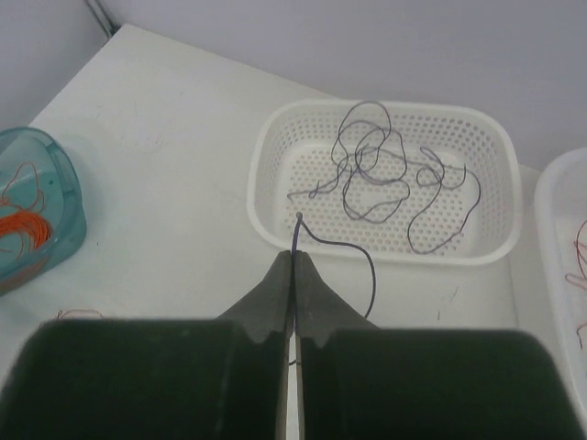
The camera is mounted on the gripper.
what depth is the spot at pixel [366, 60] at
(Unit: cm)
Approximately 54.9 cm.
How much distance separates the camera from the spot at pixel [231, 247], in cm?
About 55.4 cm.
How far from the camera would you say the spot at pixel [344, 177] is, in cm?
Close to 58.0 cm.
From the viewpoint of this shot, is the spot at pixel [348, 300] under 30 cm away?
no
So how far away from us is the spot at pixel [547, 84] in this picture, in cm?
About 44.2 cm.
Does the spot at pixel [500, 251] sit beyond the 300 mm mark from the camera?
yes
